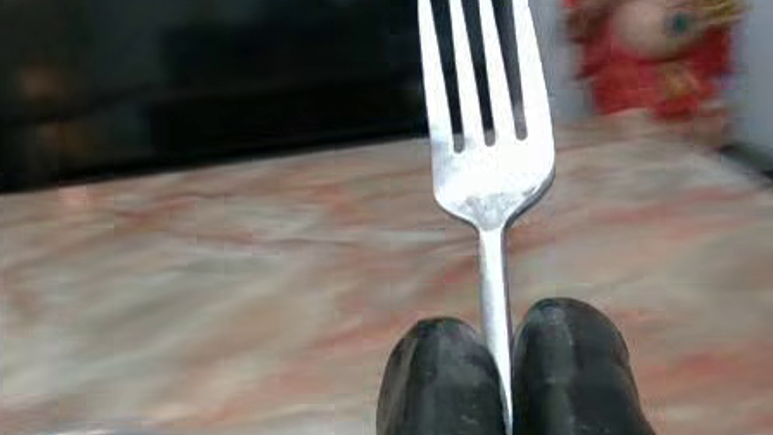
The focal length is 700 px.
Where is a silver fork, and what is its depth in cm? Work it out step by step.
Location: (485, 182)
Opposite edges: (436, 201), (545, 190)
Apparent size = sqrt((545 - 436)**2 + (201 - 190)**2) = 110 px
True size ~ 2.0 cm
Distance from the camera = focal length * true size / apparent size = 700 * 2.0 / 110 = 12.7 cm
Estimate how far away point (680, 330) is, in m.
0.383
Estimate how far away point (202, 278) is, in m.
0.534
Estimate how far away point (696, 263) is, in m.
0.460
